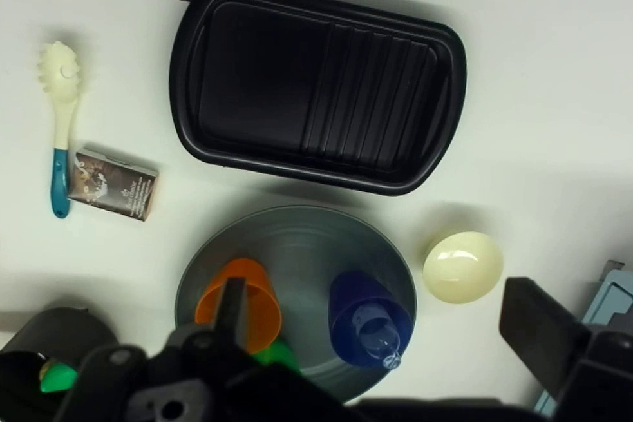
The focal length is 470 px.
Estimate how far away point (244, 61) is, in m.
0.413
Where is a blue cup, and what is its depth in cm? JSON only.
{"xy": [346, 290], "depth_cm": 46.4}
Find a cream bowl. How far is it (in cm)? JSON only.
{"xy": [463, 268], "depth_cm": 48.9}
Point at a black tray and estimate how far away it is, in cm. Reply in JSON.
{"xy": [266, 76], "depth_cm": 41.9}
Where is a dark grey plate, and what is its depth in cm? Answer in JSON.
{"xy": [298, 238], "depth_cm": 48.7}
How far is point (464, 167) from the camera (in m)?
0.466
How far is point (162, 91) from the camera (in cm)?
42.8
